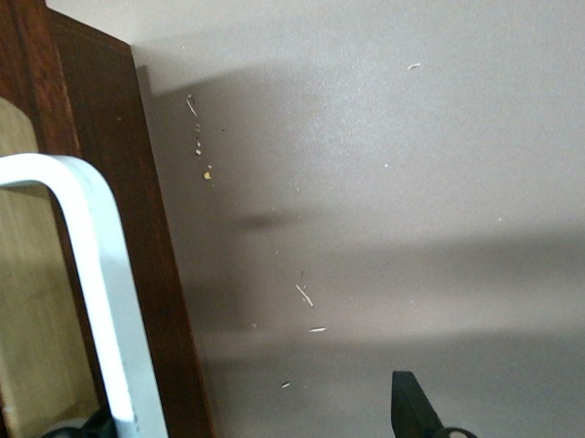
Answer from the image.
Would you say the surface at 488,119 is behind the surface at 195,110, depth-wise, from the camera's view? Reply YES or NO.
NO
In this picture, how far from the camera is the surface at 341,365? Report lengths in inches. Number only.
9.9
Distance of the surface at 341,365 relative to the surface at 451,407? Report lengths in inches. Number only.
2.8
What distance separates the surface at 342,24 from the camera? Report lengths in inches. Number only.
8.9
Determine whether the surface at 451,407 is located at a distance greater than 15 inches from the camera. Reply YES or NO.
NO
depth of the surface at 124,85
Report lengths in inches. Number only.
9.8
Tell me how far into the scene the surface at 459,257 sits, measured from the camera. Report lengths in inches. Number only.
8.8
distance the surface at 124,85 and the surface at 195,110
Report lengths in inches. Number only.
1.8
